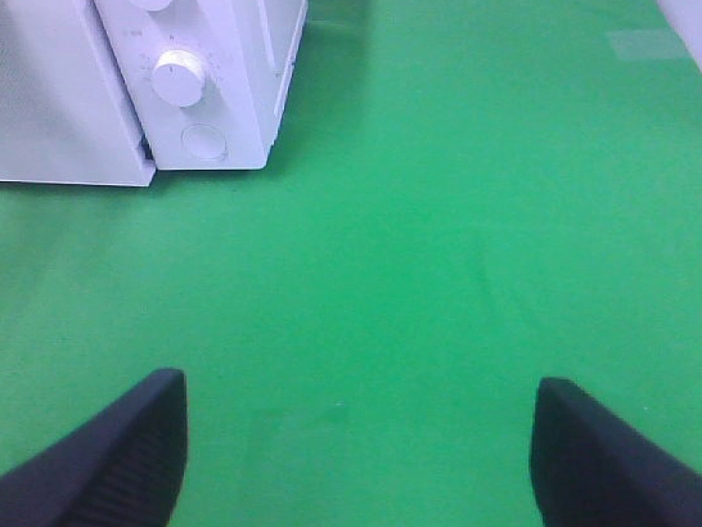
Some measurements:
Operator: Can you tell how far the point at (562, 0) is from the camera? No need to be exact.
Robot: 690mm
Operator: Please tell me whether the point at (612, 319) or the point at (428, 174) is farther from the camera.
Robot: The point at (428, 174)
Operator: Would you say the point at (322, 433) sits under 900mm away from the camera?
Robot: Yes
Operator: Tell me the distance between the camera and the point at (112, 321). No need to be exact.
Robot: 454mm
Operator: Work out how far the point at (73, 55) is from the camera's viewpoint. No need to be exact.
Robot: 456mm
